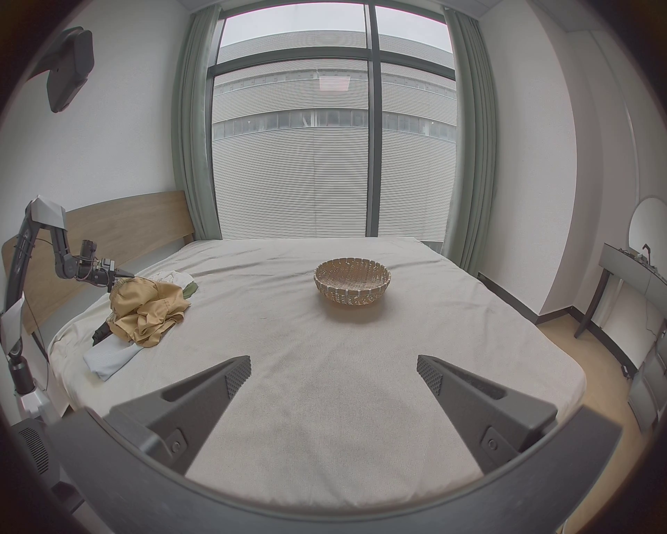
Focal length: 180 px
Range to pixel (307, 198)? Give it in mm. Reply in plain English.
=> In camera coordinates, pixel (307, 198) has a depth of 1454 mm.
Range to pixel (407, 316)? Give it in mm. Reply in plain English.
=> In camera coordinates, pixel (407, 316) has a depth of 533 mm.
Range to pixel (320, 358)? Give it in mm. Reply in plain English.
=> In camera coordinates, pixel (320, 358) has a depth of 398 mm.
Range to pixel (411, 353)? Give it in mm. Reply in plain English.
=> In camera coordinates, pixel (411, 353) has a depth of 398 mm.
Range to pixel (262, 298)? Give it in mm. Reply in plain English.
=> In camera coordinates, pixel (262, 298) has a depth of 636 mm.
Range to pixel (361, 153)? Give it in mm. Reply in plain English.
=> In camera coordinates, pixel (361, 153) has a depth of 1333 mm.
